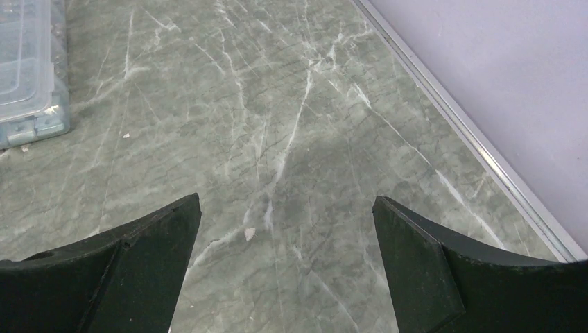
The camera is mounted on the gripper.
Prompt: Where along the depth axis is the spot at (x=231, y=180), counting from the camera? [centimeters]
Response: 23.1

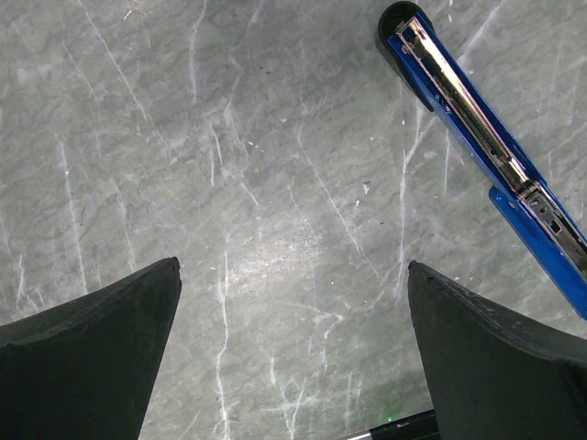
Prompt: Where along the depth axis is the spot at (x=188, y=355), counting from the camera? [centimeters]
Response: 32.1

